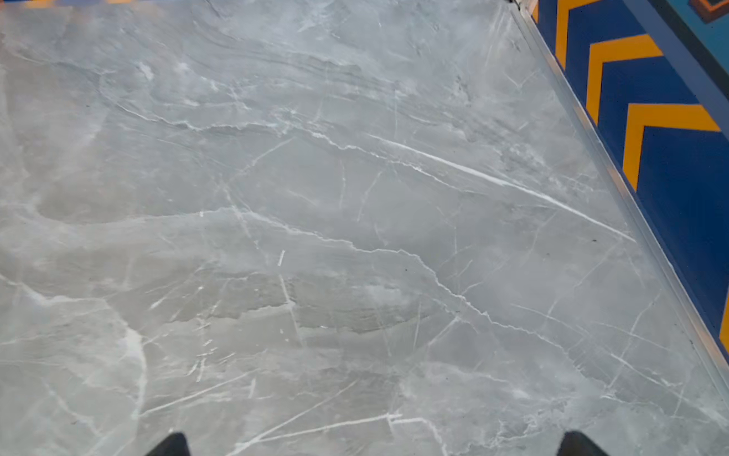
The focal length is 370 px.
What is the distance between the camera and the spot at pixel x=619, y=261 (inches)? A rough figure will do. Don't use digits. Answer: eleven inches
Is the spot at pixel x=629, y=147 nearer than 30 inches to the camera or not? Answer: yes
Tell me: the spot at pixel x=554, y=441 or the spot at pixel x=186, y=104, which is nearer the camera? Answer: the spot at pixel x=554, y=441
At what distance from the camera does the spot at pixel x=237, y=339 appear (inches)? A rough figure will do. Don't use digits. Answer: ten inches
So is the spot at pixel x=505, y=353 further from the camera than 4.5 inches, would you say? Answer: yes
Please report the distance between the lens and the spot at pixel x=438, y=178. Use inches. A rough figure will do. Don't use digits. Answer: twelve inches
